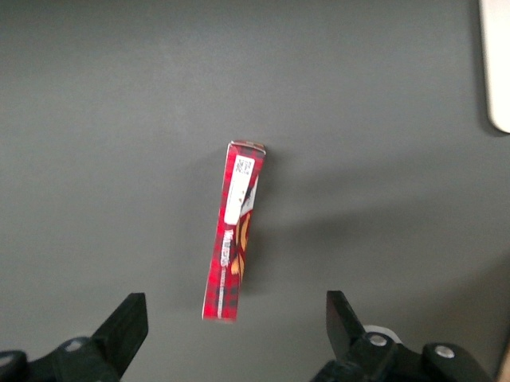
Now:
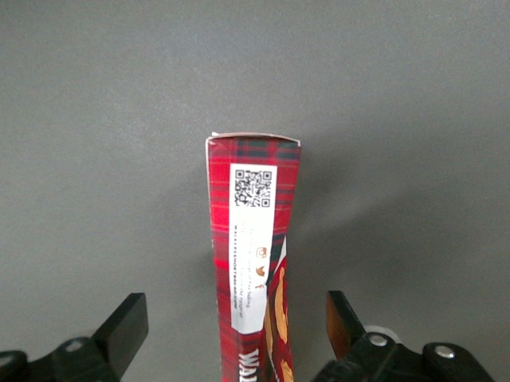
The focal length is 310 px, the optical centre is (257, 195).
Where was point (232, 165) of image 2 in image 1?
[237, 156]
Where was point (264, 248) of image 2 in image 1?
[243, 191]
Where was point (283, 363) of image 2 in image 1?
[240, 256]
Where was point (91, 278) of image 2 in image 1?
[141, 201]
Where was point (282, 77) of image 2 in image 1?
[268, 113]
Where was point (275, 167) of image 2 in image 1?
[254, 160]
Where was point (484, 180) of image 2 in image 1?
[363, 188]
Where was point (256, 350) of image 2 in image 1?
[232, 233]
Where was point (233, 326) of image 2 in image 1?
[224, 220]
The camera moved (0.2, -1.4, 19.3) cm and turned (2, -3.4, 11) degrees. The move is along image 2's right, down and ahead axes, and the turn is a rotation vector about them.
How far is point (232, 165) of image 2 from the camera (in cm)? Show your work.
Match in image 1: (237, 156)
Lens distortion: small
Corrected for the turn = (237, 156) rotated by (-2, 3.4, -11) degrees = (249, 170)
Disparity in x = 249 − 232 = 17 px
Pixels from centre = 249 − 257 = -8 px
Depth = (focal length × move right − pixels from centre × move ahead) ÷ disparity = (310 × 0.2 − (-8) × 19.3) ÷ 17 = (62 − (-154.4)) ÷ 17 = 216.4 ÷ 17 = 12.7 cm
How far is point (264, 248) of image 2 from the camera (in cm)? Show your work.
Match in image 1: (243, 191)
Lens distortion: small
Corrected for the turn = (243, 191) rotated by (-2, 3.4, -11) degrees = (262, 203)
Disparity in y = 203 − 248 = -45 px
Pixels from centre = 203 − 195 = 8 px
Depth = (focal length × move down − pixels from centre × move ahead) ÷ disparity = (310 × (-1.4) − 8 × 19.3) ÷ (-45) = (-434 − 154.4) ÷ (-45) = -588.4 ÷ (-45) = 13.1 cm
